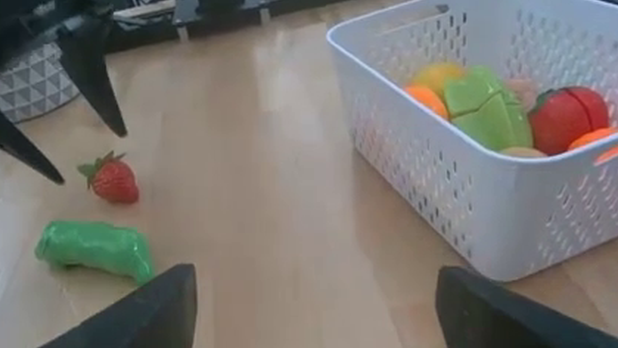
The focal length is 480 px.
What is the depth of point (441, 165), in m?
0.24
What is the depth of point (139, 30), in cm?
61.7
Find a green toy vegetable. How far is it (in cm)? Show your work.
Pixel: (96, 245)
Endpoints: (93, 268), (102, 223)
Size in pixels = √((102 - 93)² + (268 - 223)²) = 46 px
Real size ≈ 2.9 cm
Distance = focal length · real size / size in pixels = 480 · 2.9 / 46 = 30.3 cm
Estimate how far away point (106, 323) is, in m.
0.07
